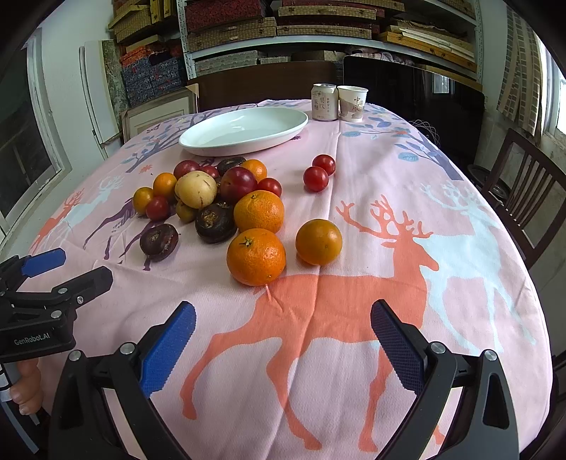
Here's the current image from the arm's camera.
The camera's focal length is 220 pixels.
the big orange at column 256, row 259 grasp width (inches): 1.7
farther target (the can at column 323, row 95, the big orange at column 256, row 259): can
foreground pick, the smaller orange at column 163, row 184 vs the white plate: smaller orange
